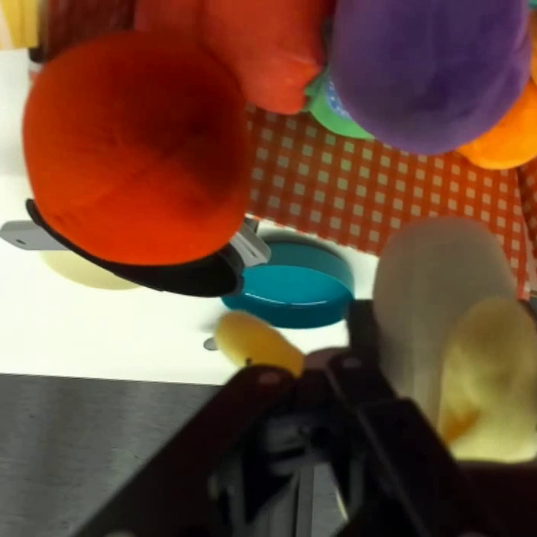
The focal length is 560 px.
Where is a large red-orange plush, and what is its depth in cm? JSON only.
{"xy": [138, 147], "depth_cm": 17.8}
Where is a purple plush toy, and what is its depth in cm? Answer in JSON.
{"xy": [428, 64], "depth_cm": 17.6}
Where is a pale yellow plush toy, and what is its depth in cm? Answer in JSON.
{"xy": [497, 384], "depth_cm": 13.0}
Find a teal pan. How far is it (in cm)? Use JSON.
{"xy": [292, 288], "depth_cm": 51.6}
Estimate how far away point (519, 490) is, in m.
0.09
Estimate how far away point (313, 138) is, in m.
0.28
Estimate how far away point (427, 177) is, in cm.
30.4
